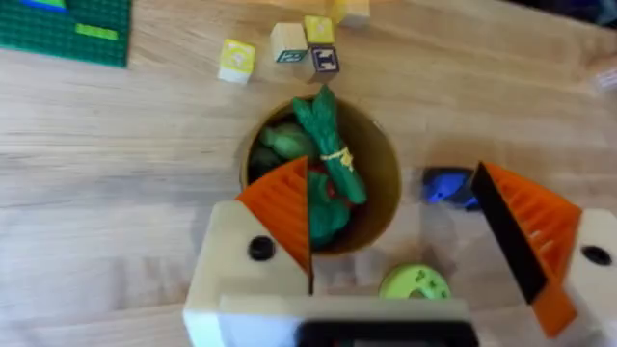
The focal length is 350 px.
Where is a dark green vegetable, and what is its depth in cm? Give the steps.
Position in the image: (332, 145)
Opposite edges: (313, 100), (344, 196)
Size in pixels = √((344 - 313)² + (196 - 100)²) = 101 px
True size ≈ 9.1 cm
Depth = focal length · true size / size in pixels = 350 · 9.1 / 101 = 31.5 cm
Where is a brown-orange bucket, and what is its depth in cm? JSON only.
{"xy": [387, 173], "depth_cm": 33.0}
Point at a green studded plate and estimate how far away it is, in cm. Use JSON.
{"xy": [67, 28], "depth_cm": 34.2}
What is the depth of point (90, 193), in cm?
32.7
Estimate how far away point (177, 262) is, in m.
0.340
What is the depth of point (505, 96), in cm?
54.7
